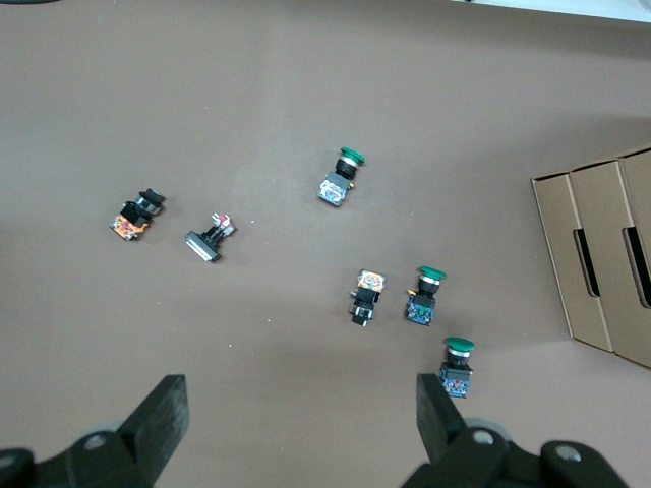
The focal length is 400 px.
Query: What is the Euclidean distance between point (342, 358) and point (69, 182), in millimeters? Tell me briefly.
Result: Best guess: 475 mm.
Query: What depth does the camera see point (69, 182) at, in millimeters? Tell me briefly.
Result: I'd estimate 571 mm.
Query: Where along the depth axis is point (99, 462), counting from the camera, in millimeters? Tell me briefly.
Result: 98 mm.
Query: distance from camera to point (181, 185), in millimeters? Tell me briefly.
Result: I'd estimate 572 mm.
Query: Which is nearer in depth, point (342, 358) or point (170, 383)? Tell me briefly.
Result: The closer one is point (170, 383).
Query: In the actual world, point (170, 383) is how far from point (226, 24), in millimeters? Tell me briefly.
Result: About 574 mm apart.
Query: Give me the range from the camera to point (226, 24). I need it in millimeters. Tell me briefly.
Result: Roughly 569 mm.
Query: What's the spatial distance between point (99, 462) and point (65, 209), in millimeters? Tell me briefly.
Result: 586 mm
